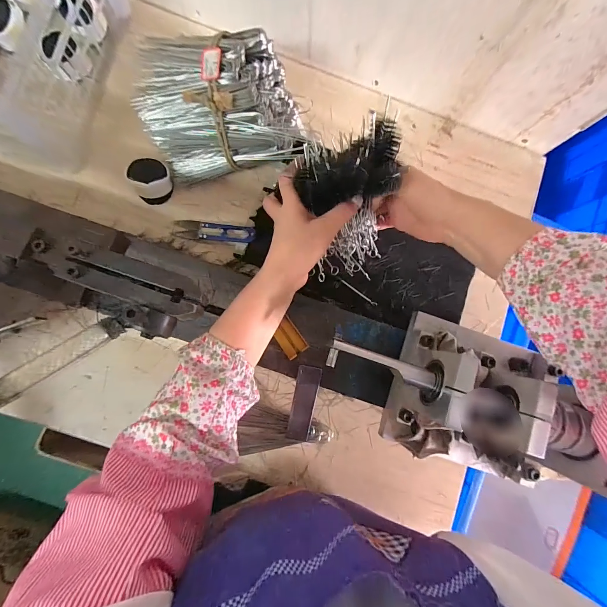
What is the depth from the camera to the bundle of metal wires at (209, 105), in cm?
37.4
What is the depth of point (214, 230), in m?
0.399
